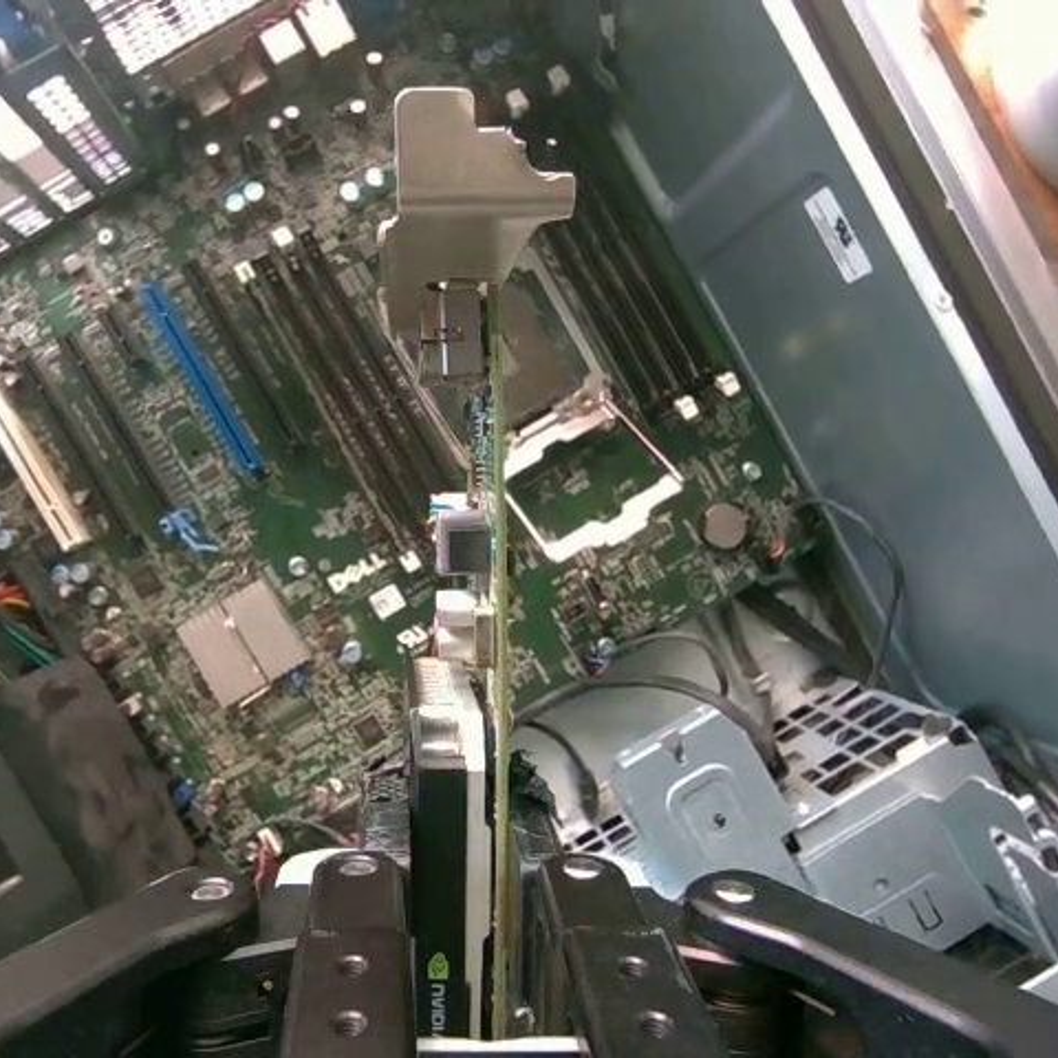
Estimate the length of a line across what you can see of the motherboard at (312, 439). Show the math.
Physical span ≈ 31.1 cm
Edge pixels: (46, 600), (660, 230)
Span in the image = sqrt((660 - 46)^2 + (600 - 230)^2) = 717 px
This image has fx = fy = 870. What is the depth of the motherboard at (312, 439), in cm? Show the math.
Distance = focal length * physical span / span in the image = 870 * 31.1 / 717 = 37.7 cm
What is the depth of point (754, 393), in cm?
38.0
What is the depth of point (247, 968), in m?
0.095
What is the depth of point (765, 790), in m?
0.310
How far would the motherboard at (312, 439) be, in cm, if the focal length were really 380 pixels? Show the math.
Distance = focal length * physical span / span in the image = 380 * 31.1 / 717 = 16.5 cm
